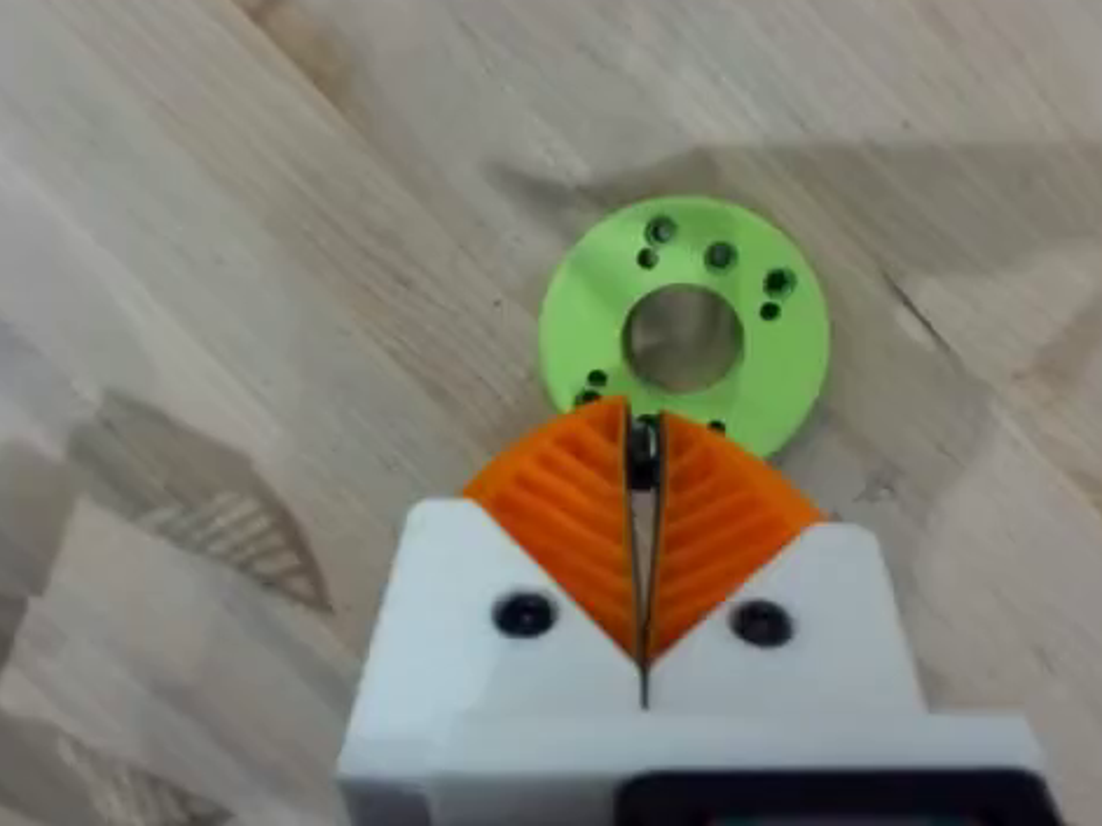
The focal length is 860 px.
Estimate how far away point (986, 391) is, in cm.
27.8
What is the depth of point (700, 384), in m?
0.277
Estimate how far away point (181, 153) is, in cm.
28.3
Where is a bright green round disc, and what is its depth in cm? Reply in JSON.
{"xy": [656, 242], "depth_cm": 25.9}
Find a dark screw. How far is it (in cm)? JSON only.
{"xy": [761, 623], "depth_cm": 13.7}
